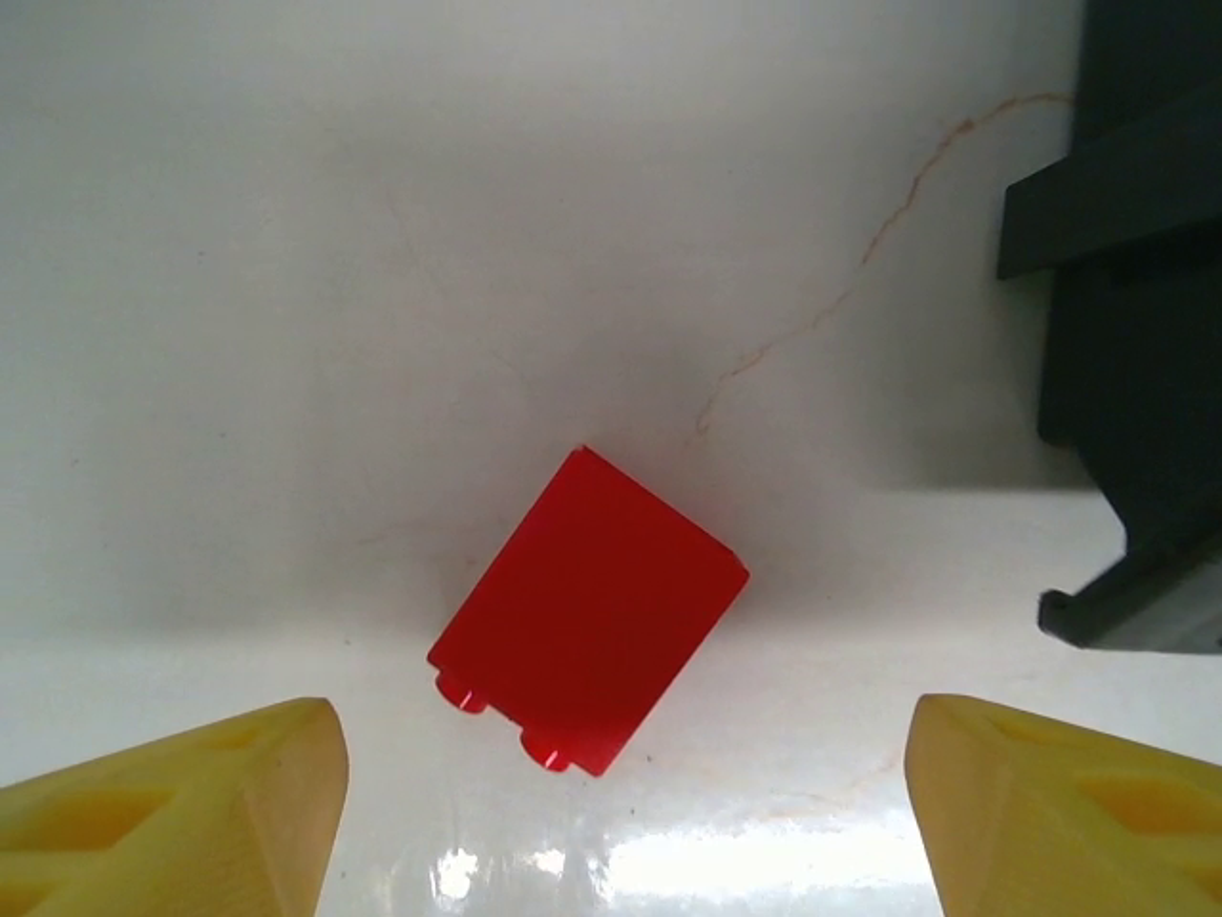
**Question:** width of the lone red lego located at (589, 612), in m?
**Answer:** roughly 0.031 meters

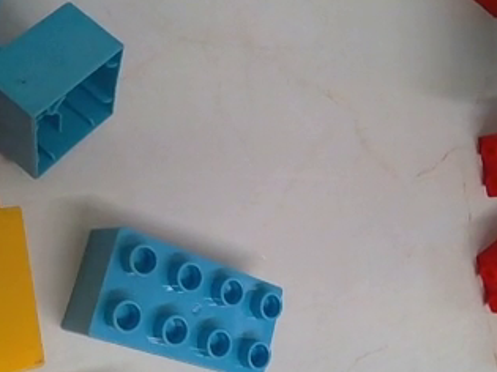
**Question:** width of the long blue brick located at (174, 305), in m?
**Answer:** roughly 0.031 meters

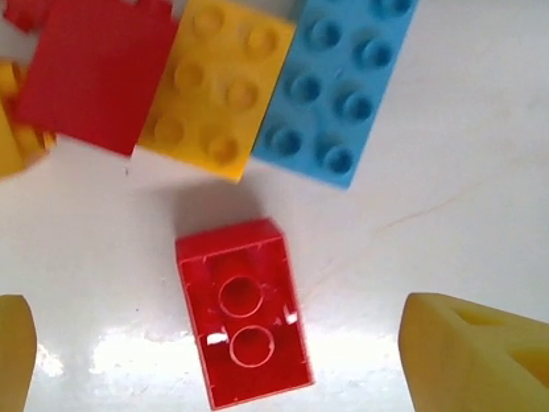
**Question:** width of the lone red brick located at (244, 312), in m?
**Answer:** roughly 0.031 meters

